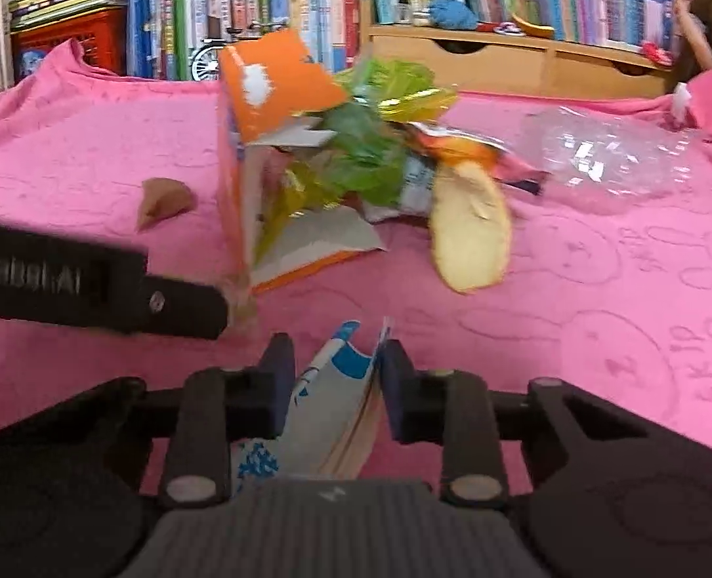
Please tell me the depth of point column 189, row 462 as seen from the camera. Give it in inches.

2.5 in.

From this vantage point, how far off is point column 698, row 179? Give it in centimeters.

I'd estimate 37.3 cm.

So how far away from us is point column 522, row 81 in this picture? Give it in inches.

About 23.1 in.

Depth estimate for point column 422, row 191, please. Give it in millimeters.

About 263 mm from the camera.

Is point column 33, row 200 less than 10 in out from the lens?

No.

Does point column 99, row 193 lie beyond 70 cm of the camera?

No.

